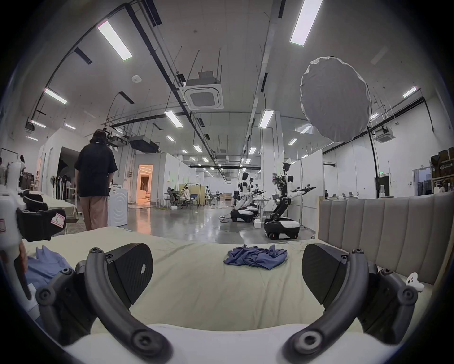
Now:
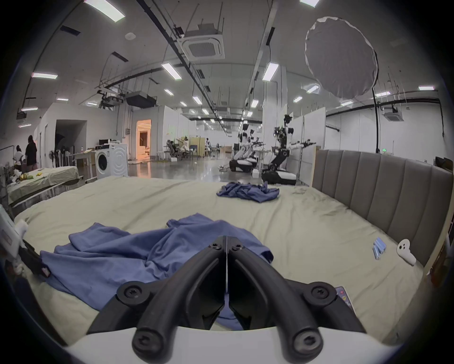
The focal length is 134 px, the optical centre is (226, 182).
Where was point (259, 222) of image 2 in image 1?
[271, 294]
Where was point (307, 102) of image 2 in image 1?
[302, 143]
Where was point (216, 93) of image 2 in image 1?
[216, 141]
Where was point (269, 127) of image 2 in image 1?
[267, 173]
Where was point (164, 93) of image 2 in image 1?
[167, 140]
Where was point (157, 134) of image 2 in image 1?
[158, 181]
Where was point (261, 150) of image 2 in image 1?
[261, 199]
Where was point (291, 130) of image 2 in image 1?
[290, 178]
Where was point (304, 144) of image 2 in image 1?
[305, 190]
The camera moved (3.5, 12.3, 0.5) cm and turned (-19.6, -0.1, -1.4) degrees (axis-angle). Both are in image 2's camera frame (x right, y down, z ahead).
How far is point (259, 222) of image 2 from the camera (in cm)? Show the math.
In image 1: (271, 294)
Lens distortion: too large to triangulate
Estimated depth ≈ 47.9 cm
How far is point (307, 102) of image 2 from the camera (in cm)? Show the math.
In image 1: (302, 143)
Lens distortion: too large to triangulate
Estimated depth ≈ 612.6 cm
